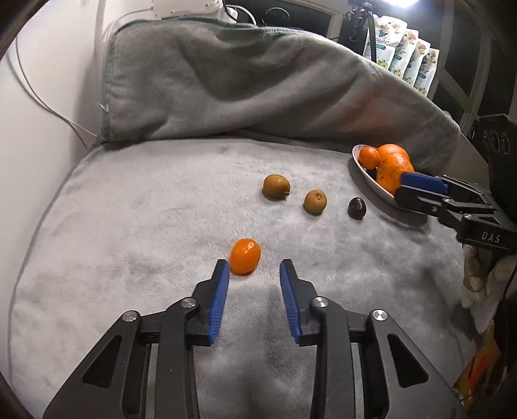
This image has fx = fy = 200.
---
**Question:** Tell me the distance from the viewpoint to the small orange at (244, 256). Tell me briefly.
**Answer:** Depth: 14.8 cm.

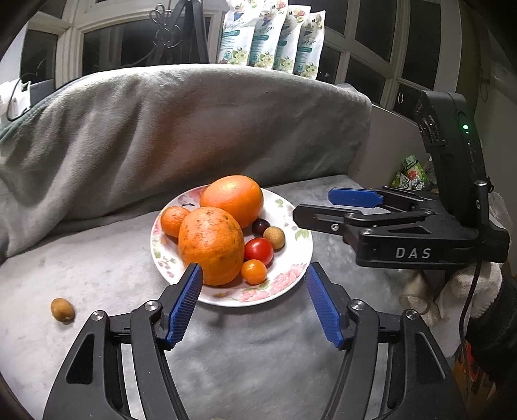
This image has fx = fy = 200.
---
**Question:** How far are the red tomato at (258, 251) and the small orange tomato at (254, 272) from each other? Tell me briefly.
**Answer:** About 2.8 cm, straight-line.

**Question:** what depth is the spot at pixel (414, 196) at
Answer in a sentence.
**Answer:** The depth is 13.5 cm.

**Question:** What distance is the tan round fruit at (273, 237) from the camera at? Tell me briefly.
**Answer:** 21.9 cm or so.

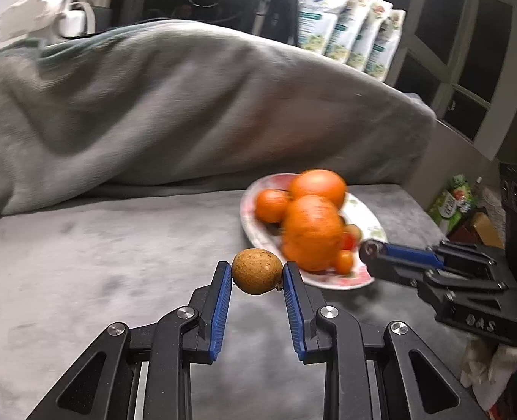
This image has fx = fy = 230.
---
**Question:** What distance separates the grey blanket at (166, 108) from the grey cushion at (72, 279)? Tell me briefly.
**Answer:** roughly 18.9 cm

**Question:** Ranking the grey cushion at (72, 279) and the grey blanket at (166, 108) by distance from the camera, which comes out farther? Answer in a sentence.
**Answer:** The grey blanket is further away.

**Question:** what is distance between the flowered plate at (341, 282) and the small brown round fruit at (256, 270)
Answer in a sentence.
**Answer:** The distance is about 12.6 cm.

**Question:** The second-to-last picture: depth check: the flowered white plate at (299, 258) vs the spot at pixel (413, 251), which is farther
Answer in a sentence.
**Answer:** My answer is the flowered white plate at (299, 258).

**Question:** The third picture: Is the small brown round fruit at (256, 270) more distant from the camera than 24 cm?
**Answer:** no

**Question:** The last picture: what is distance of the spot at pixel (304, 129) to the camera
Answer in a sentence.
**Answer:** The camera is 28.6 cm from the spot at pixel (304, 129).

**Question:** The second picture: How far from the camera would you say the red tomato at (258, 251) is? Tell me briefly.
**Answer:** Close to 19.9 cm.

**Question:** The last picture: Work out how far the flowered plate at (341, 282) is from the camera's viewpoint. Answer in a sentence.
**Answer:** That's 20.5 cm.

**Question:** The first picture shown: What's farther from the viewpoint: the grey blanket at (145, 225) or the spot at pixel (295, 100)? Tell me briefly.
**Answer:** the spot at pixel (295, 100)

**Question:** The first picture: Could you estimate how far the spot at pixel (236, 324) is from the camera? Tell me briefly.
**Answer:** About 12.2 cm from the camera.

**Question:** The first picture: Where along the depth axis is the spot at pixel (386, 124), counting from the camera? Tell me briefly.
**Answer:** 30.1 cm, roughly.

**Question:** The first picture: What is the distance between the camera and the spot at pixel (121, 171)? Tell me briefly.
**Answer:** Close to 21.0 cm.

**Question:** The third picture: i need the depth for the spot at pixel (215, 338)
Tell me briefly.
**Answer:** Looks like 7.3 cm.

